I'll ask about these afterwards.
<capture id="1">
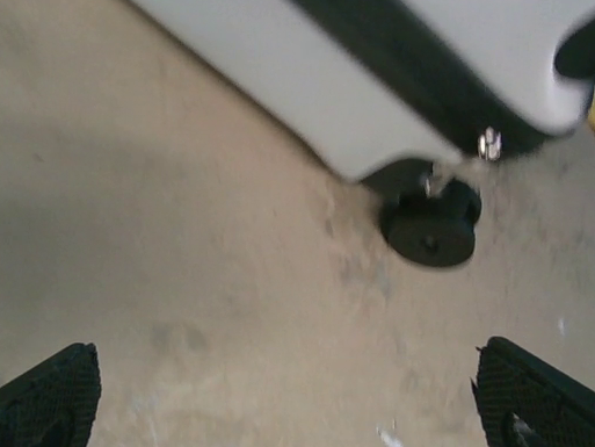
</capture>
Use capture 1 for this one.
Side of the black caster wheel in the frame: right.
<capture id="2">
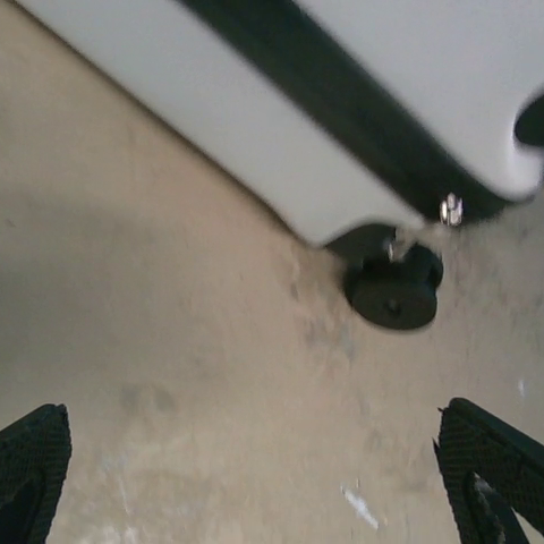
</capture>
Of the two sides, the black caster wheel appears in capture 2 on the right.
